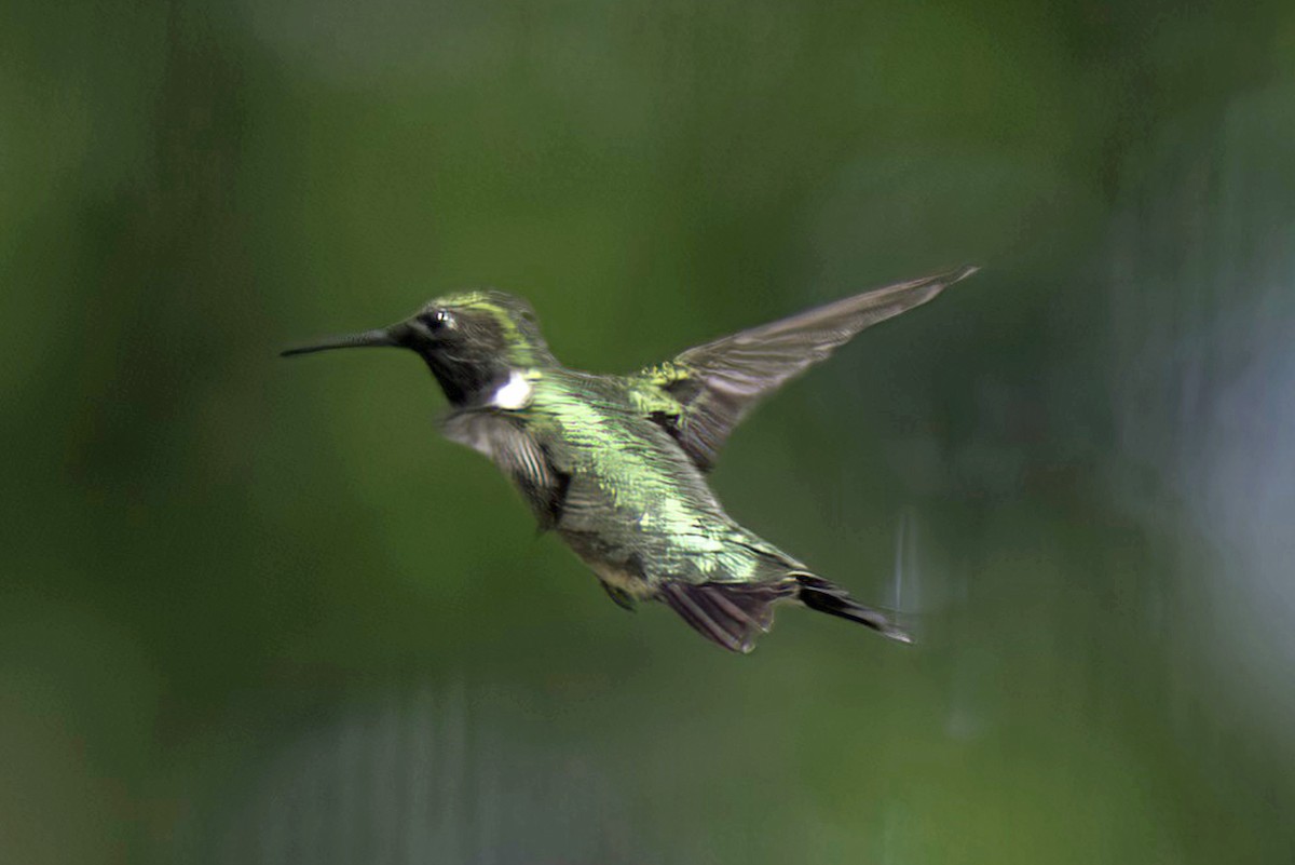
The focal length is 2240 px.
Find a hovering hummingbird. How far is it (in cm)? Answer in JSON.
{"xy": [640, 448], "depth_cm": 27.6}
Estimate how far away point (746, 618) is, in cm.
23.3
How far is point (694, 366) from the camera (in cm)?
29.4
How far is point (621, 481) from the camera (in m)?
0.271
